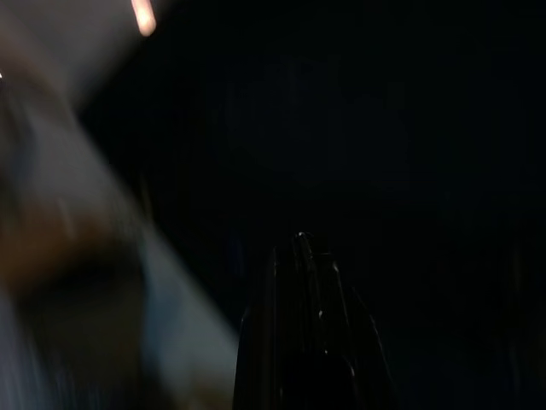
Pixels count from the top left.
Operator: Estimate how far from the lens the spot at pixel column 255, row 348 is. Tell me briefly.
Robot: The camera is 0.067 metres from the spot at pixel column 255, row 348.
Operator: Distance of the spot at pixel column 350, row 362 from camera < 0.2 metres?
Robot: Yes
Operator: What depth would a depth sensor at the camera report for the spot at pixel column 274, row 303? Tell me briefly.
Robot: It's roughly 0.073 metres from the lens.
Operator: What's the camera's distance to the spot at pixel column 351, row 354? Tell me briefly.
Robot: Depth: 0.064 metres.
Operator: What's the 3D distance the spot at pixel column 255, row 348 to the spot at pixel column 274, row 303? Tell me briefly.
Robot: Just about 0.010 metres.
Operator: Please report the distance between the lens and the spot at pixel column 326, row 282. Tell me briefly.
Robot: Maybe 0.076 metres.
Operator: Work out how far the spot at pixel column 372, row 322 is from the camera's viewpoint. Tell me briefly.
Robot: 0.072 metres from the camera.
